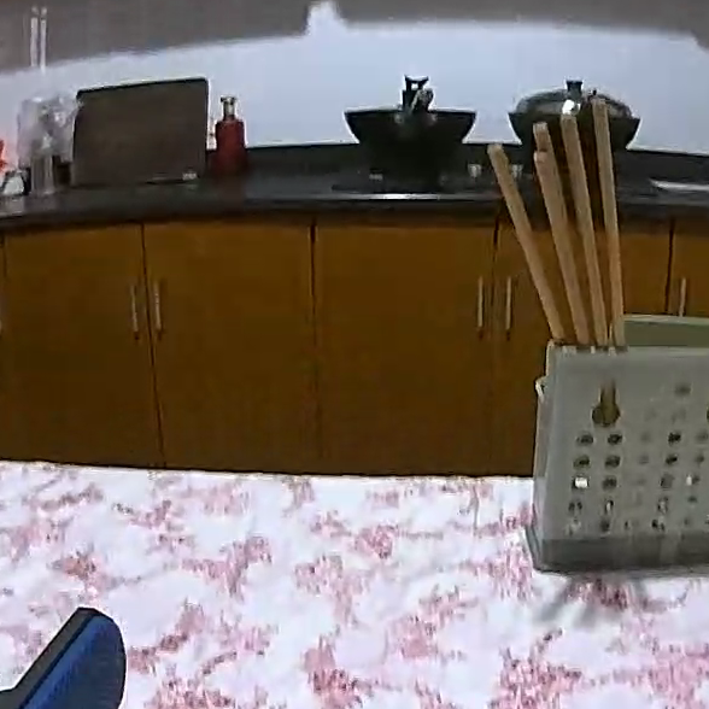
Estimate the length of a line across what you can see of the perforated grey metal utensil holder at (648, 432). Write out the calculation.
True span: about 15.8 cm
Edge pixels: (641, 567), (658, 316)
Span in pixels = sqrt((658 - 641)^2 + (567 - 316)^2) = 252 px
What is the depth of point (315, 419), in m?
1.667
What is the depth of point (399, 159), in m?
1.684
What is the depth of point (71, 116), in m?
1.907
